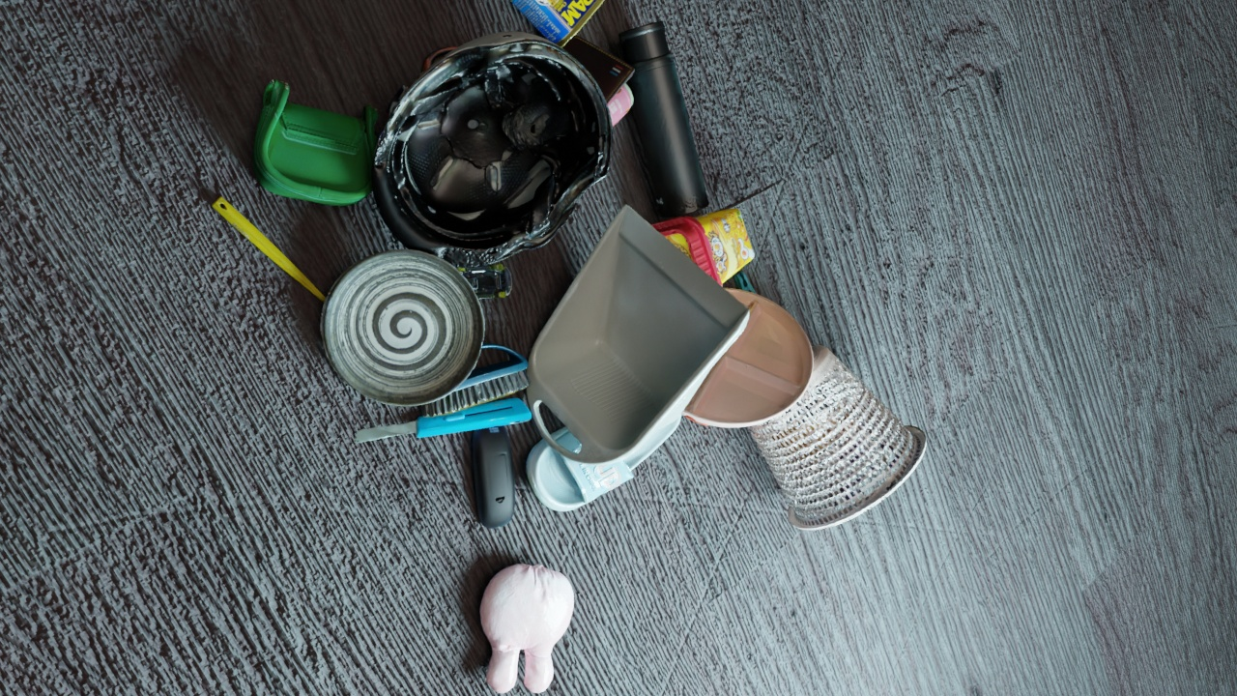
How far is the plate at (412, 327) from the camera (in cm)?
99.7
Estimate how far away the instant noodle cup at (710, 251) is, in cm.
119.4
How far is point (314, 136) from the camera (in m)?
0.925
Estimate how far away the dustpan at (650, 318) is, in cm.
105.6
